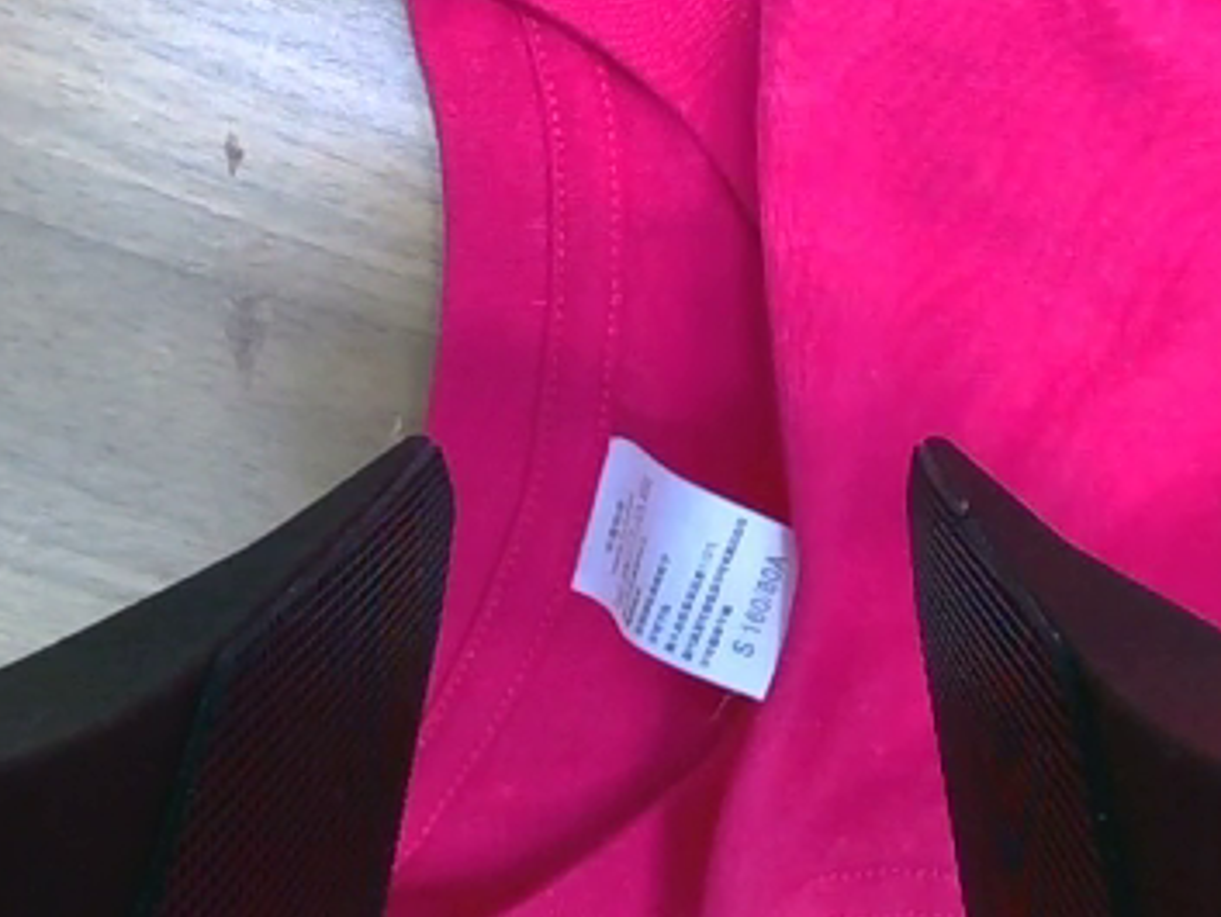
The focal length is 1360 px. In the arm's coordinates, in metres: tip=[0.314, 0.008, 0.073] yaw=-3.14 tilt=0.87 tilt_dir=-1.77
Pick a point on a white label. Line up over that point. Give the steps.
White label: at (693, 572)
Spot straight below the gripper: (599, 396)
Error right in the image ≈ 0.010 m
Error up in the image ≈ -0.022 m
Image right, in the arm's axes = (cos(yaw), sin(yaw)) = (cos(-3.14), sin(-3.14)) = (-1.000, -0.002)
Image up, in the arm's axes = (-sin(yaw), cos(yaw)) = (0.002, -1.000)
Move = error right × image right + error up × image up = 0.010 × (-1.000, -0.002) + (-0.022) × (0.002, -1.000) = (-0.010, 0.022) m
Target = tip + move = (0.314, 0.008) + (-0.010, 0.022) = (0.304, 0.030) m
Distance to move = √((-0.010)² + 0.022²) = 0.024 m
Lined up before the move (within 0.02 m)? 0.024 ≥ 0.02, so no
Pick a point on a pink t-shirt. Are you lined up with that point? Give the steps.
Pink t-shirt: at (946, 43)
Spot straight below the gripper: (599, 396)
Error right in the image ≈ 0.050 m
Error up in the image ≈ 0.054 m
Image right, in the arm's axes = (cos(yaw), sin(yaw)) = (cos(-3.14), sin(-3.14)) = (-1.000, -0.002)
Image up, in the arm's axes = (-sin(yaw), cos(yaw)) = (0.002, -1.000)
Move = error right × image right + error up × image up = 0.050 × (-1.000, -0.002) + 0.054 × (0.002, -1.000) = (-0.050, -0.054) m
Target = tip + move = (0.314, 0.008) + (-0.050, -0.054) = (0.264, -0.046) m
Distance to move = √((-0.050)² + (-0.054)²) = 0.074 m
Lined up (within 0.02 m)? 0.074 ≥ 0.02, so no
